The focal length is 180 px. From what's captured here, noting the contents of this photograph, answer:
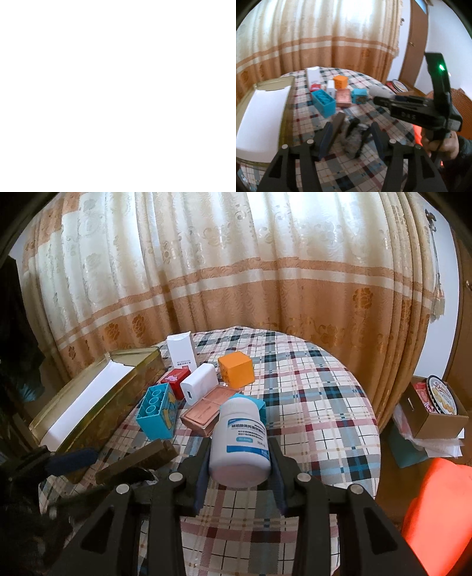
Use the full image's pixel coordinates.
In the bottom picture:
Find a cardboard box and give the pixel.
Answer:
(437, 416)

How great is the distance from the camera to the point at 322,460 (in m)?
0.14

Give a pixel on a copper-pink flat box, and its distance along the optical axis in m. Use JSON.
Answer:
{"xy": [204, 412], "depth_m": 0.206}

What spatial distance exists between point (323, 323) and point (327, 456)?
20.38 inches

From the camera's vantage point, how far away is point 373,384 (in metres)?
0.53

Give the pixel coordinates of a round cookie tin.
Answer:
[442,396]

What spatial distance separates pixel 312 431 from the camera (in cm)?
17.2

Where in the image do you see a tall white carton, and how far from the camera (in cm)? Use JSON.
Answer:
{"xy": [182, 351], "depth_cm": 27.5}

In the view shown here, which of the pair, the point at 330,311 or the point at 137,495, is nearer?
the point at 137,495

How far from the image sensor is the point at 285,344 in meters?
0.34

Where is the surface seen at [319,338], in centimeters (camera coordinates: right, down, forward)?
(27.9, -19.5, 55.8)

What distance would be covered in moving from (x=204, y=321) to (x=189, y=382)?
0.36 meters

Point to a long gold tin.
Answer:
[97, 399]

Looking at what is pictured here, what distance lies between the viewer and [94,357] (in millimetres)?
655

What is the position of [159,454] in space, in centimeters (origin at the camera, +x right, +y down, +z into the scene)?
(-7.8, 5.9, 16.2)

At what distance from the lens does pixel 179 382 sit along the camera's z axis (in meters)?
0.25

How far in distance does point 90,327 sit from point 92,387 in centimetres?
52.3

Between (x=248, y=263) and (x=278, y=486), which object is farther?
(x=248, y=263)

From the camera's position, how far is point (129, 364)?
373 millimetres

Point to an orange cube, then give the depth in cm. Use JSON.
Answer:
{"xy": [236, 369], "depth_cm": 24.2}

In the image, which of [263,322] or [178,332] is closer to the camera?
[263,322]

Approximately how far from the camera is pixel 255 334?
1.322ft

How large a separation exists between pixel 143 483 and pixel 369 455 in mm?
218
